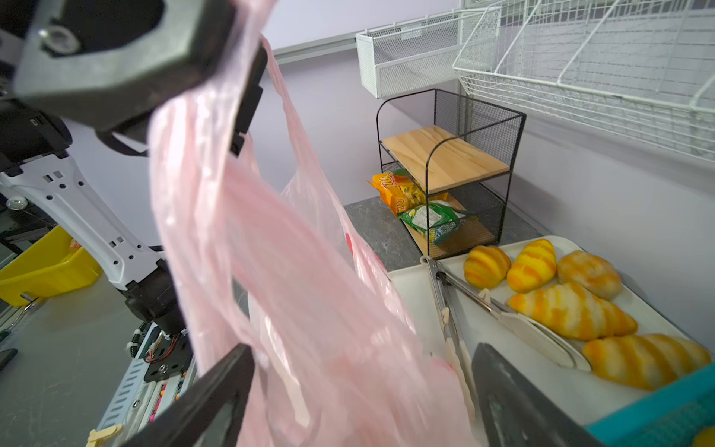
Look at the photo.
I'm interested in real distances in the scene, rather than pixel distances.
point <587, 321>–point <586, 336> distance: 0.018 m
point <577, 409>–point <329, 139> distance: 0.667 m
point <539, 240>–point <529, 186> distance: 0.166 m
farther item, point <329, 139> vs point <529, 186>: point <329, 139>
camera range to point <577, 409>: 0.299 m
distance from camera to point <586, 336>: 0.340 m
